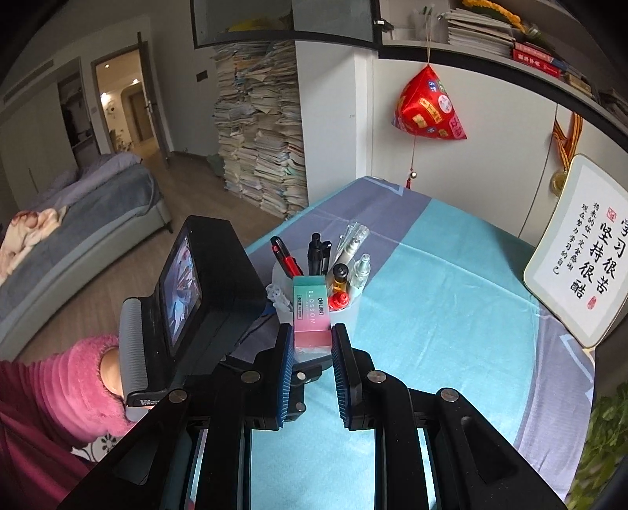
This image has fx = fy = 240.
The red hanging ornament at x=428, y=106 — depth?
39.1 centimetres

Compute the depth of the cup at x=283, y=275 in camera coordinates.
19.9 centimetres

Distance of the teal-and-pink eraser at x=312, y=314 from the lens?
11.5 centimetres

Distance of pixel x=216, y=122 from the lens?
126.1 centimetres

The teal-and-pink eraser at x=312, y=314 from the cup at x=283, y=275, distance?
8.9 centimetres

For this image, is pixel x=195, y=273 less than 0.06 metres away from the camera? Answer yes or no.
No

